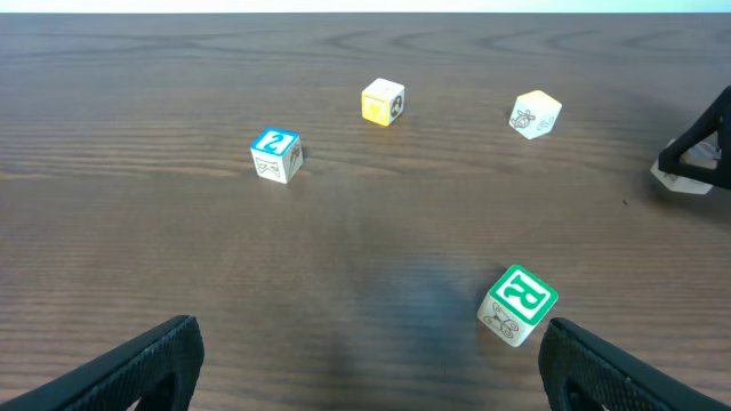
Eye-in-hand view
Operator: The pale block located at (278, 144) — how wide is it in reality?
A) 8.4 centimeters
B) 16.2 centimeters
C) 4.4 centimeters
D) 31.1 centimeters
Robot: C
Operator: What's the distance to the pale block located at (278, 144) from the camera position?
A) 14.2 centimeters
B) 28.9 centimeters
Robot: B
